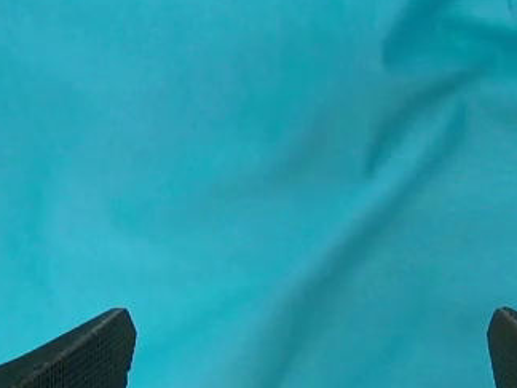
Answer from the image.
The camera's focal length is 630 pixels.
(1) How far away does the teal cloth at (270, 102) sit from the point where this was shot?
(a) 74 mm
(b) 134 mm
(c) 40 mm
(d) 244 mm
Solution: (d)
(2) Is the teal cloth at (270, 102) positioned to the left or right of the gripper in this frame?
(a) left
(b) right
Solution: (a)
